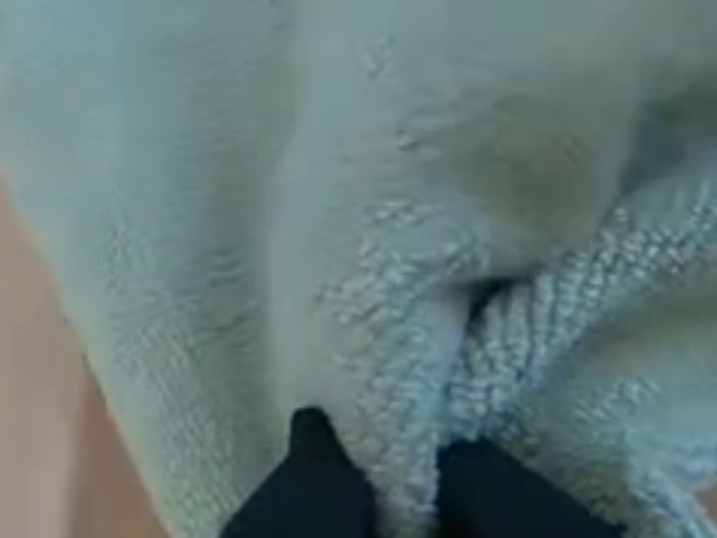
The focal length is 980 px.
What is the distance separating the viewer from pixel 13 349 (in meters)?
0.18

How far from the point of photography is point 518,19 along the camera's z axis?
127 millimetres

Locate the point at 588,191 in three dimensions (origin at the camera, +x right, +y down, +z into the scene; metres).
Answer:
(0.027, -0.009, 0.116)

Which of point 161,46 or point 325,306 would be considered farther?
point 161,46

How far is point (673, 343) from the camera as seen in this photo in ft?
0.38

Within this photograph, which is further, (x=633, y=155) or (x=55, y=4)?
(x=55, y=4)

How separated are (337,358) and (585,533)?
36 mm

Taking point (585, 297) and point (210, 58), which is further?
point (210, 58)

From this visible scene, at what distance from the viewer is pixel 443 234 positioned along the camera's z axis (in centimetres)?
11.0

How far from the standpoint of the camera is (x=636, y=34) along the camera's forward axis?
12.5 cm

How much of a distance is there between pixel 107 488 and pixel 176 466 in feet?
0.15

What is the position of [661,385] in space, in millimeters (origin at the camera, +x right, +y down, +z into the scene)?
(35, 13, 114)

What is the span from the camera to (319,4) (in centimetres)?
14.2

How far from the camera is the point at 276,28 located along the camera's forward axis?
146 millimetres

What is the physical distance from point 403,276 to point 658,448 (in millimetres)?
36

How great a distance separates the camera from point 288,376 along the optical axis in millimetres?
112

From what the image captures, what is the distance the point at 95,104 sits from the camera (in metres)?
0.15

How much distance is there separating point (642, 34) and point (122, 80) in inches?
3.01

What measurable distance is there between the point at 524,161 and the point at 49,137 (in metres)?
0.08

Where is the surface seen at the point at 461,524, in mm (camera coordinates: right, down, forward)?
(8, 20, 78)

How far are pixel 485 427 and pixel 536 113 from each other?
1.56 inches
